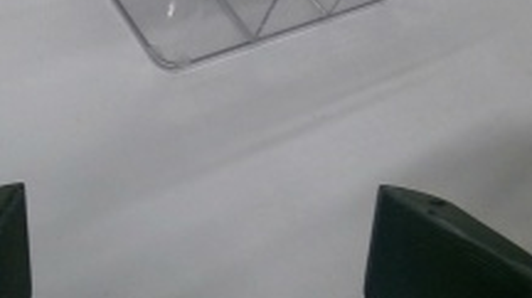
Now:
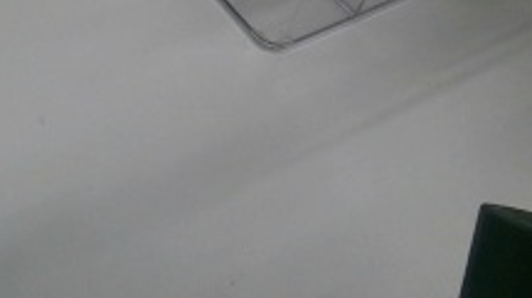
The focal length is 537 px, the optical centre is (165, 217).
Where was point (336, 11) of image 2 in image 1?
[235, 34]
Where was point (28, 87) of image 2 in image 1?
out of view
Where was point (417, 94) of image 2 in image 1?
[304, 124]
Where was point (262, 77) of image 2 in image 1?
[155, 95]
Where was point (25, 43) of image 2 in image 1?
out of view
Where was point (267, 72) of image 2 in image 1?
[160, 91]
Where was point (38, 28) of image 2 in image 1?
out of view
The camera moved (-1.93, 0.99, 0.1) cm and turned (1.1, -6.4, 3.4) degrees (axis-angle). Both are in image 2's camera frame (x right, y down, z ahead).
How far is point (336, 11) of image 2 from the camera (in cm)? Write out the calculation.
Match in image 1: (235, 34)
Lens distortion: small
Without the rotation = (235, 34) rotated by (-1.1, 6.4, -3.4) degrees = (286, 36)
Parallax in x = 286 - 336 = -50 px
Pixels from centre = 286 - 165 = 121 px
Depth = (focal length · move right - pixels from centre · move ahead) / parallax = (537 · (-1.93) - 121 · 0.1) / (-50) = (-1036.41 - 12.1) / (-50) = -1048.51 / (-50) = 21.0 cm
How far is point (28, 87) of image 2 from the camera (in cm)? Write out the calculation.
Match in image 1: out of view, so can't triangulate
Depth by eye ≈ 18.0 cm
